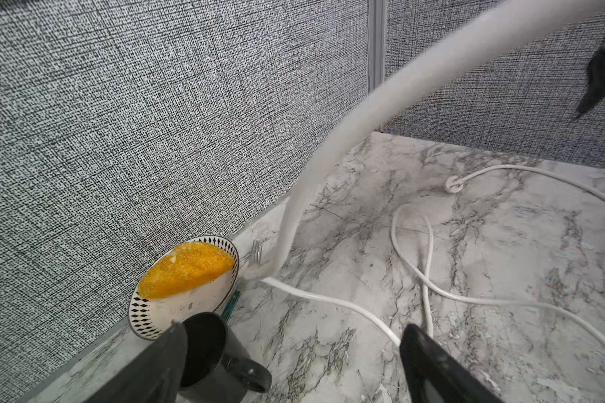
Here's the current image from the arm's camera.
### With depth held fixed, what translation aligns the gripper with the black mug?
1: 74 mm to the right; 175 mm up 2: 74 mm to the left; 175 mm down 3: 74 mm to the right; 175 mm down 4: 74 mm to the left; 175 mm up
2

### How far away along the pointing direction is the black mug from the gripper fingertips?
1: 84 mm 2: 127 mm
1

